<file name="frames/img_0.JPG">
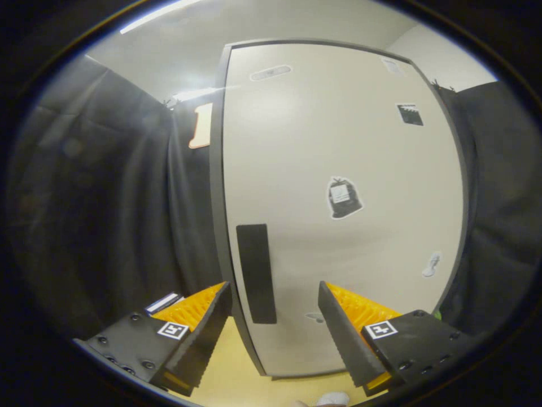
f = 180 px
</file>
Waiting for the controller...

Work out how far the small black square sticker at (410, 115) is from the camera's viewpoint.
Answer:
168 millimetres
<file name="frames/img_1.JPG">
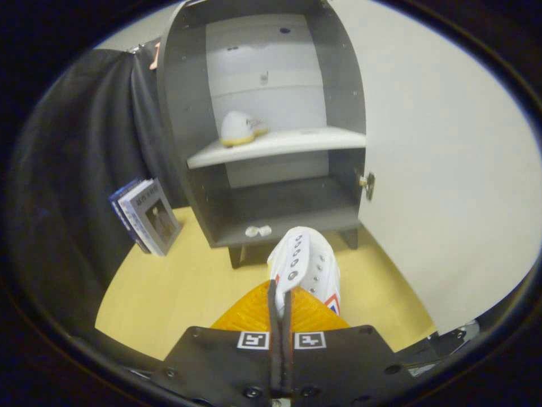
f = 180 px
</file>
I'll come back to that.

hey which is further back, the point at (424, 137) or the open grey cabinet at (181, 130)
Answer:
The open grey cabinet at (181, 130)
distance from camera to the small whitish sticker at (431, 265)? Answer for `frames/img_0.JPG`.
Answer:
172 millimetres
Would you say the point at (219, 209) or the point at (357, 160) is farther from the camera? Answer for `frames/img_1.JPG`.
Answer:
The point at (219, 209)
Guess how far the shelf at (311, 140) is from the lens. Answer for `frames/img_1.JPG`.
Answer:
285 millimetres
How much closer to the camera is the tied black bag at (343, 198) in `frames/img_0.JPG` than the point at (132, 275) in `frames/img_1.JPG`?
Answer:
248 millimetres
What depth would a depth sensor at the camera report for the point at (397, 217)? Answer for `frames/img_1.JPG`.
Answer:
247 millimetres
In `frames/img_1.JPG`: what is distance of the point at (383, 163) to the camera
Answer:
259 millimetres
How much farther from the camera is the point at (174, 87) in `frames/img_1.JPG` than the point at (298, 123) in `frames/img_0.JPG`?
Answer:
41 millimetres
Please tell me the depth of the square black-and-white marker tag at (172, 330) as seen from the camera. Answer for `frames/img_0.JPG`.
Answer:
57 millimetres
